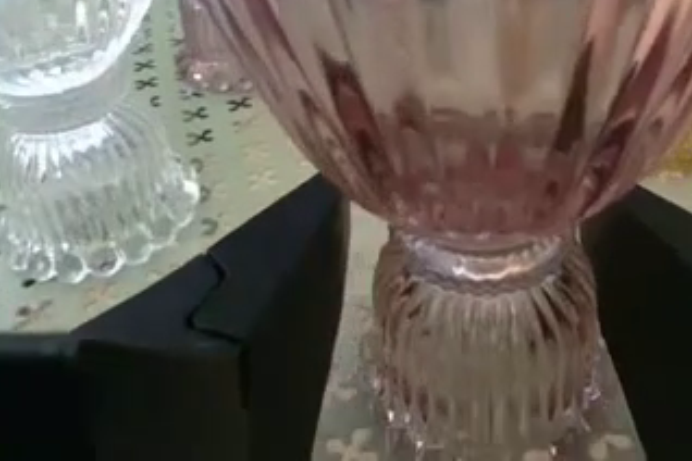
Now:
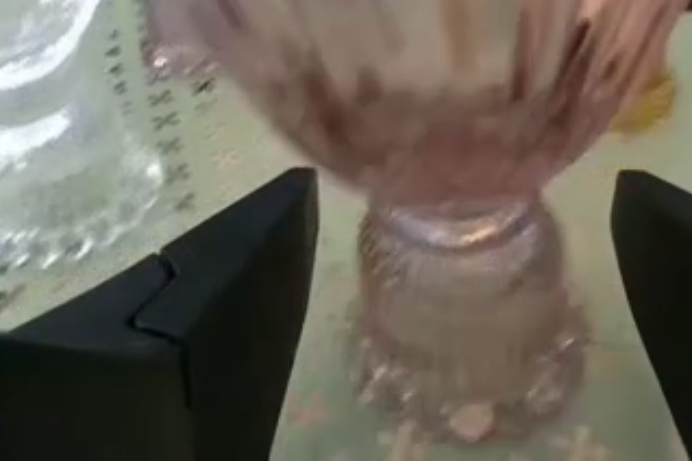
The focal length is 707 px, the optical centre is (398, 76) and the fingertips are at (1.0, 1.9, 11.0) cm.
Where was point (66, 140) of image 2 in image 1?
[105, 149]
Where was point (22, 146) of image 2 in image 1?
[61, 154]
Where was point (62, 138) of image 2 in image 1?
[101, 147]
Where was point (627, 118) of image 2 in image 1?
[680, 155]
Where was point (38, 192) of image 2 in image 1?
[73, 202]
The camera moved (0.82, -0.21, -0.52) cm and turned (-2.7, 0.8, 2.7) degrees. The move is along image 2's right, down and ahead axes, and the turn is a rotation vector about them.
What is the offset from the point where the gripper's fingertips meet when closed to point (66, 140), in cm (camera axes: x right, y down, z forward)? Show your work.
Match in image 1: (105, 149)
Lens distortion: small
Corrected for the turn = (105, 149) rotated by (2.7, -0.8, -2.7) degrees = (98, 130)
Parallax in x = 98 - 66 = 32 px
Pixels from centre = 98 - 398 = -300 px
Depth = (focal length × move right - pixels from centre × move ahead) / parallax = (707 × 0.82 - (-300) × (-0.52)) / 32 = (579.74 - 156) / 32 = 423.74 / 32 = 13.2 cm
Right of the camera = (x - centre x) × depth / focal length = (66 - 398) × 13.2 / 707 = -6.2 cm
Down from the camera = (y - centre y) × depth / focal length = (140 - 76) × 13.2 / 707 = 1.2 cm
From the fingertips = (right, down, depth) - fingertips = (-6.2, 1.2, 13.2) - (1.0, 1.9, 11.0) = (-7.2, -0.7, 2.2) cm
Between the fingers? no
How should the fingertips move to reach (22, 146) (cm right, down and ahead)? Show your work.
Match in image 1: (61, 154)
Lens distortion: small
Corrected for the turn = (61, 154) rotated by (2.7, -0.8, -2.7) degrees = (54, 137)
Parallax in x = 54 - 22 = 32 px
Pixels from centre = 54 - 398 = -344 px
Depth = (focal length × move right - pixels from centre × move ahead) / parallax = (707 × 0.82 - (-344) × (-0.52)) / 32 = (579.74 - 178.88) / 32 = 400.86 / 32 = 12.5 cm
Right of the camera = (x - centre x) × depth / focal length = (22 - 398) × 12.5 / 707 = -6.6 cm
Down from the camera = (y - centre y) × depth / focal length = (146 - 76) × 12.5 / 707 = 1.2 cm
From the fingertips = (right, down, depth) - fingertips = (-6.6, 1.2, 12.5) - (1.0, 1.9, 11.0) = (-7.6, -0.7, 1.5) cm
Between the fingers? no
